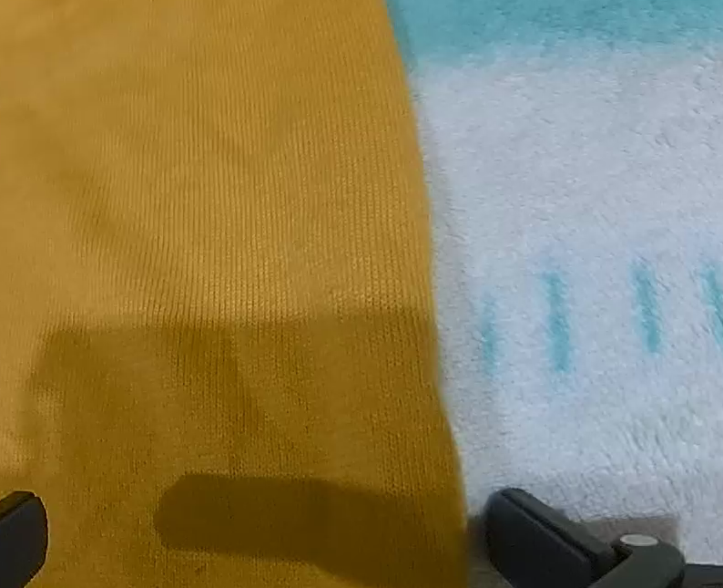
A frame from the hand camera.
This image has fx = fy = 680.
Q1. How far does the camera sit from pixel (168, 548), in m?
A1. approximately 0.150 m

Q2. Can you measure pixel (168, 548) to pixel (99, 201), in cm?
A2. approximately 11.0 cm

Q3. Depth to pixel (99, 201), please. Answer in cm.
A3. approximately 20.0 cm

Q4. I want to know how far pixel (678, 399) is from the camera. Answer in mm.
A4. approximately 138 mm

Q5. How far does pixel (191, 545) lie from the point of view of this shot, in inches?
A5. approximately 5.9 in

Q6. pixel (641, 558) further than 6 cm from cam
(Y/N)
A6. Y

